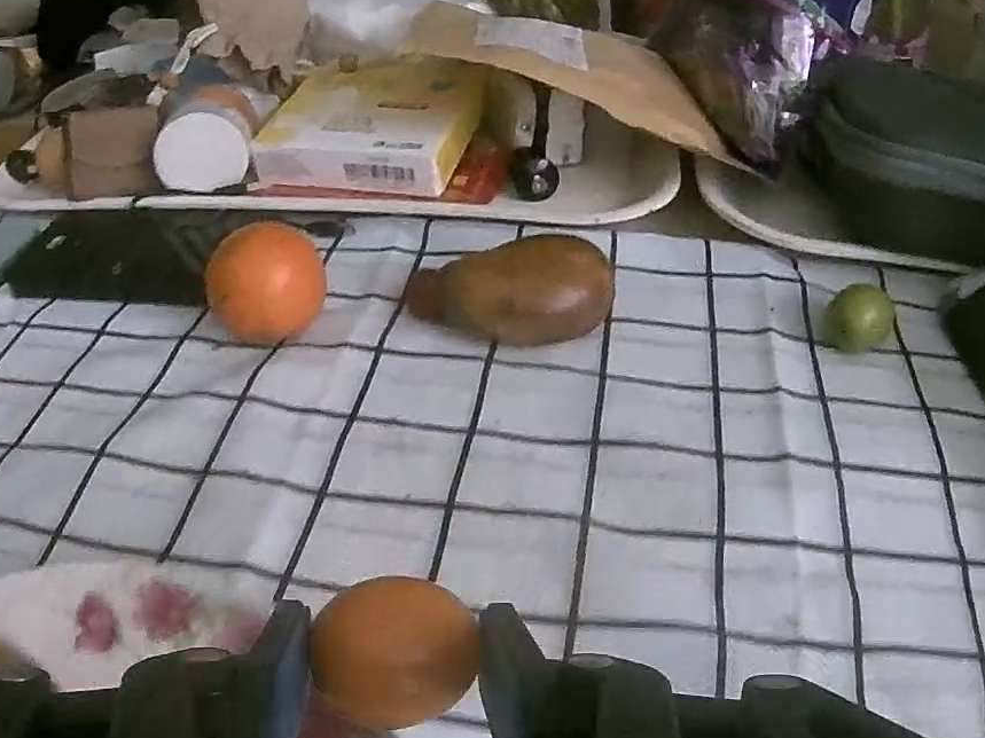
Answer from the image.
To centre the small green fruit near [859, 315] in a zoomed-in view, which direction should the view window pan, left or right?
Right.
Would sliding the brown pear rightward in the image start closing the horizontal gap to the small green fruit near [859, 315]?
Yes.
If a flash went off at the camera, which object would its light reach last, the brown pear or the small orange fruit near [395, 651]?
The brown pear.
